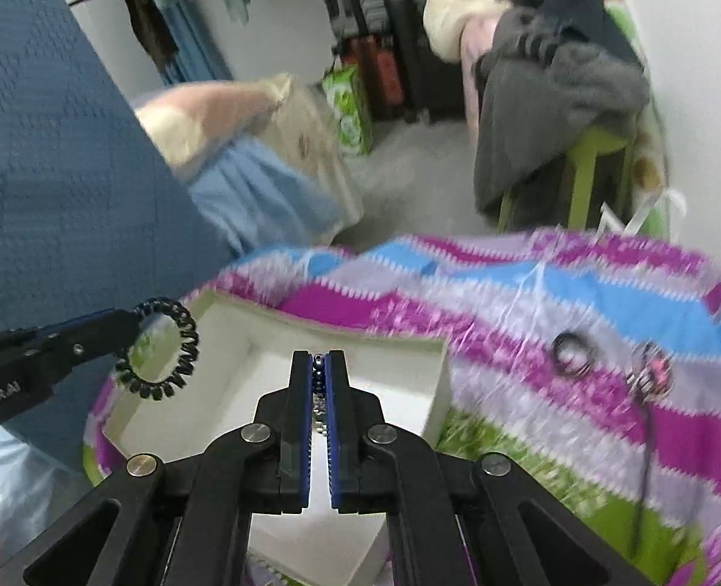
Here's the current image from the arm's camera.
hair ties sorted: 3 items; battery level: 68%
**How far from the camera would you say the striped cloth at pixel (496, 287) is, in millimeters?**
378

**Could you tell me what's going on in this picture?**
A robot gripper is over an open white box on a colorful striped cloth, while another black arm at the left holds a coiled black hair tie, with clothes and bedding in the room behind.

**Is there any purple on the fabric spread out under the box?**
Yes, there is.

**Could you check which is nearer to the camera, the spot at (578, 273) or the spot at (437, 222)?**
spot at (578, 273)

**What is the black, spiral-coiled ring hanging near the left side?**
A coiled hair tie

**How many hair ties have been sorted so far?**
3 items

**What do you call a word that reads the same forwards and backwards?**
A palindrome

